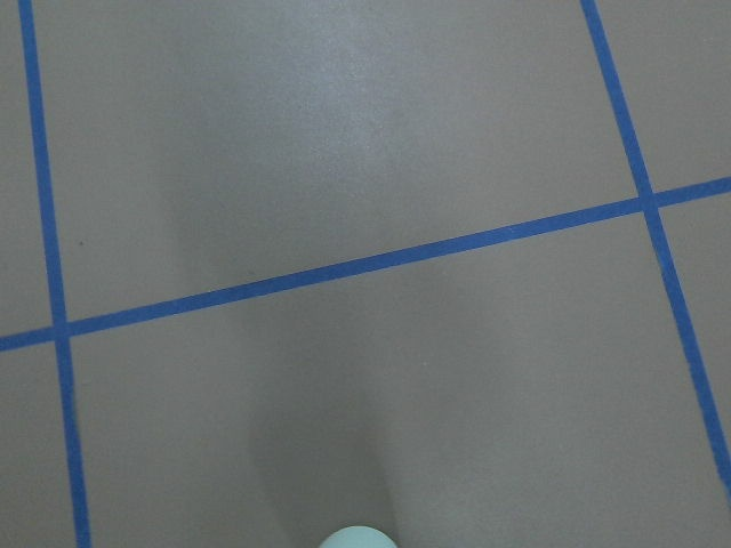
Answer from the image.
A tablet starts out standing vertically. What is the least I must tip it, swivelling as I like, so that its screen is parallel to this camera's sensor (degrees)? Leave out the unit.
82
